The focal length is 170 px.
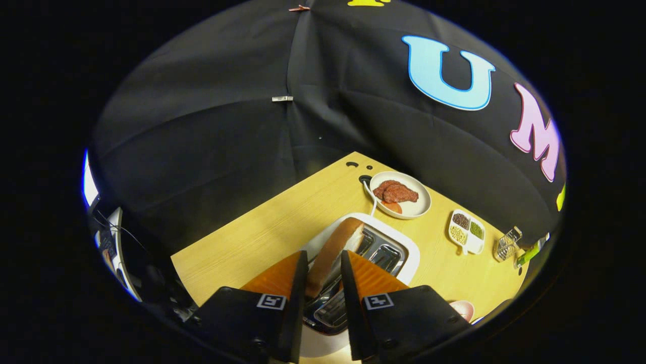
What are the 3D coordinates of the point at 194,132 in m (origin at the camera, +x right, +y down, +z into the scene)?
(-0.468, -0.226, 0.407)

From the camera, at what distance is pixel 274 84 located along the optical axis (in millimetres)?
550

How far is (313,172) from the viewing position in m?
0.86

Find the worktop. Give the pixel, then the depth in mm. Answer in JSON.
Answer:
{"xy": [262, 233], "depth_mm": 363}

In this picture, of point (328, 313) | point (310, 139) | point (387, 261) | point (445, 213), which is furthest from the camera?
point (310, 139)

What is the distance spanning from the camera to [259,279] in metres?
0.09

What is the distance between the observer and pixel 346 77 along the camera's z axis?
0.53 meters

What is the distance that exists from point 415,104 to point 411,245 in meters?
0.54

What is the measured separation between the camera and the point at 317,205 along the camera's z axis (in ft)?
1.50

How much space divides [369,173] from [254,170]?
49.6 cm

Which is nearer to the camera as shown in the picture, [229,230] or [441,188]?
[229,230]

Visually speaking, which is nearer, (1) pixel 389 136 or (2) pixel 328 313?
(2) pixel 328 313

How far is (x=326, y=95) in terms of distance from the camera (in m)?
0.63

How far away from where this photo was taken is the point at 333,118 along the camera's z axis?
68.8 centimetres

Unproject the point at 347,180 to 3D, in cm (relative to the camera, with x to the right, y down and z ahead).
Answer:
(6.7, -3.1, 55.8)

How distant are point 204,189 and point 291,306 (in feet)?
2.19

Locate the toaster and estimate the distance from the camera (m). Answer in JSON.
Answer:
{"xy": [399, 253], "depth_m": 0.168}

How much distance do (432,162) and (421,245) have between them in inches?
14.33

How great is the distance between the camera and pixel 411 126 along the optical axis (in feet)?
1.66
